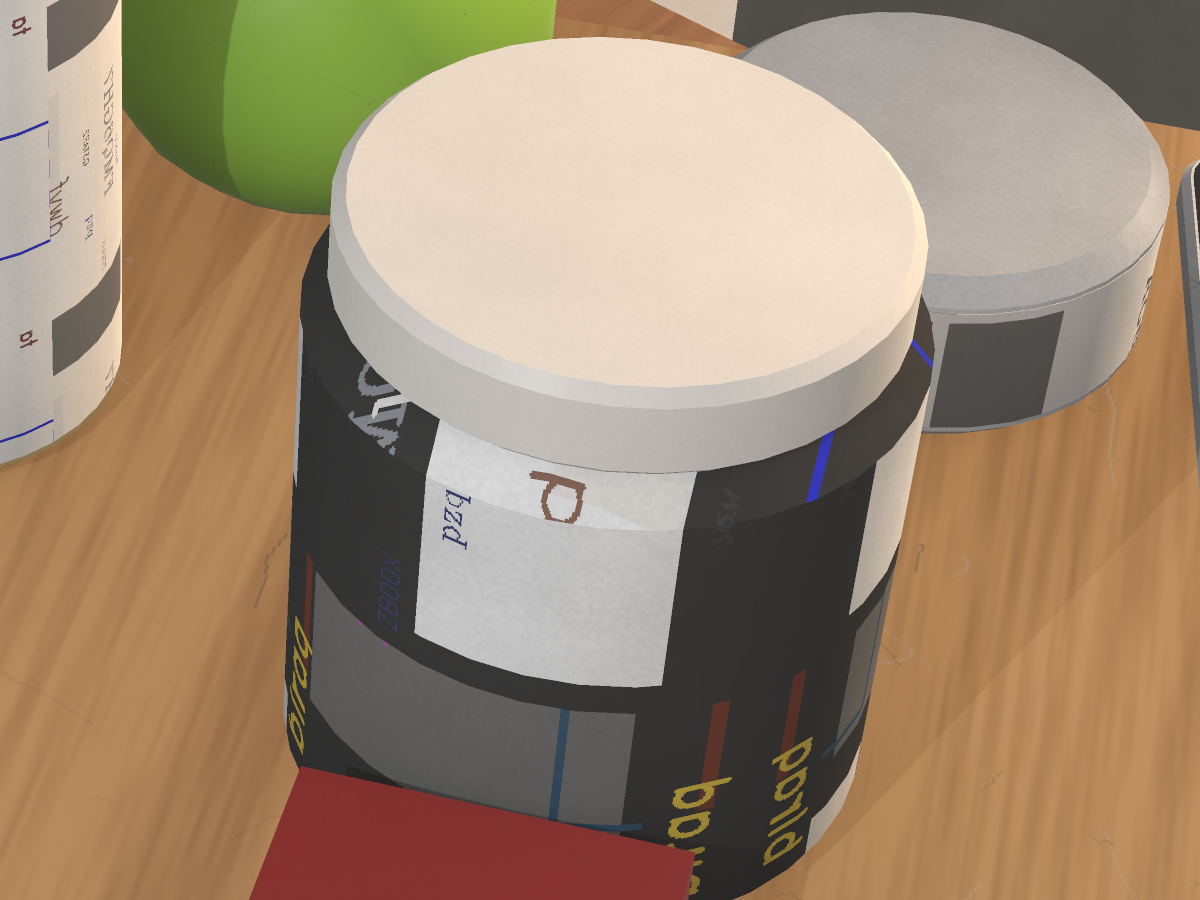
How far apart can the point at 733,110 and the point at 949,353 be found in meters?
0.108

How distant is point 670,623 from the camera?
486 mm

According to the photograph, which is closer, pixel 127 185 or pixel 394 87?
pixel 394 87

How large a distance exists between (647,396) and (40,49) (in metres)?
0.131

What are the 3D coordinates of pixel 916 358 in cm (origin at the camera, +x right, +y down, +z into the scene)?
(4.4, -1.3, 50.2)

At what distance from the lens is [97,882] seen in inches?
20.92

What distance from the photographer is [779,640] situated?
497mm

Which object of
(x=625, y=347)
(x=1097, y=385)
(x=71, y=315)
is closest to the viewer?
(x=625, y=347)

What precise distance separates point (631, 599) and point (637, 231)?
5.0cm

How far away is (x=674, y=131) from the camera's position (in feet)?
1.663

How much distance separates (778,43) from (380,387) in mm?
186

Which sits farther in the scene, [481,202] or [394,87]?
[394,87]

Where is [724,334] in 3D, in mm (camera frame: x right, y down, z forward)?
(16, -15, 474)

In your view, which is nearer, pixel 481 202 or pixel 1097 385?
pixel 481 202

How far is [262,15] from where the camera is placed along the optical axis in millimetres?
603

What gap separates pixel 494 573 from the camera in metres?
0.483

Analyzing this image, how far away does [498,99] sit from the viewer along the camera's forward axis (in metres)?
0.509

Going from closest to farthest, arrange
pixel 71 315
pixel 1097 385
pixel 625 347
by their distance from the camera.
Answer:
pixel 625 347
pixel 71 315
pixel 1097 385

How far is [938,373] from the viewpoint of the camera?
610 mm

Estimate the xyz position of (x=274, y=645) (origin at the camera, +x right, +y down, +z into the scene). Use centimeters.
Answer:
(-5.2, 3.1, 57.2)

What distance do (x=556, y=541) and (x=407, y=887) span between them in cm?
5.6

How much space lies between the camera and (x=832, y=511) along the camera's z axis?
48.6 centimetres

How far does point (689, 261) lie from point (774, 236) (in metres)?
0.014
